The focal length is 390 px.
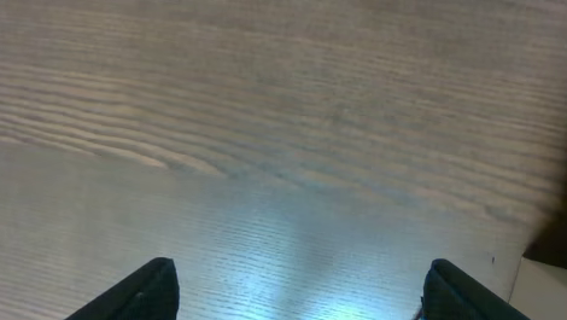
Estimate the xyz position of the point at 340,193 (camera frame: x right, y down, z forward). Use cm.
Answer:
(5.4, 3.1, 36.8)

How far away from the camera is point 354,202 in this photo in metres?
0.367

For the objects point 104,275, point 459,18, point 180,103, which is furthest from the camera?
point 104,275

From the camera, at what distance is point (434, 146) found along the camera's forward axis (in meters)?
0.353

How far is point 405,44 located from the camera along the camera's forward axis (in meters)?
0.350

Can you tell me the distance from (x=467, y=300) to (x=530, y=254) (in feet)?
1.114

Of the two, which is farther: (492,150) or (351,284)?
(351,284)

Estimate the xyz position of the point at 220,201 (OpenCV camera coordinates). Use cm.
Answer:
(-6.1, 3.9, 38.5)

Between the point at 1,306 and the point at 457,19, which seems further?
the point at 1,306

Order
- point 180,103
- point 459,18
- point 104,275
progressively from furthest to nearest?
point 104,275 → point 180,103 → point 459,18

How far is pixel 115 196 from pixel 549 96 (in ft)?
1.380

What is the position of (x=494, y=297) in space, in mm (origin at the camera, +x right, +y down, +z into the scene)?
(40, 26, 73)

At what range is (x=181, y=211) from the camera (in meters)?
0.392

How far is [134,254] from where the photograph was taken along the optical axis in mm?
402

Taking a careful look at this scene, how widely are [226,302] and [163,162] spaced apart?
15.0 cm

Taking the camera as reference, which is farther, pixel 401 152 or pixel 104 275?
pixel 104 275

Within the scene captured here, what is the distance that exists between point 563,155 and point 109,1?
452 millimetres

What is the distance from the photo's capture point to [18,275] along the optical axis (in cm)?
42.2

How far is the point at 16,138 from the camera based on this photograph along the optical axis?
1.347 feet

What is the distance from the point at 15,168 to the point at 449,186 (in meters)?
0.434

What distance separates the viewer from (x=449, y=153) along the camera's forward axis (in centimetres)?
35.2

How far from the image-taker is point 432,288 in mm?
90

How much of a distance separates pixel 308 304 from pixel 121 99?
0.890 feet
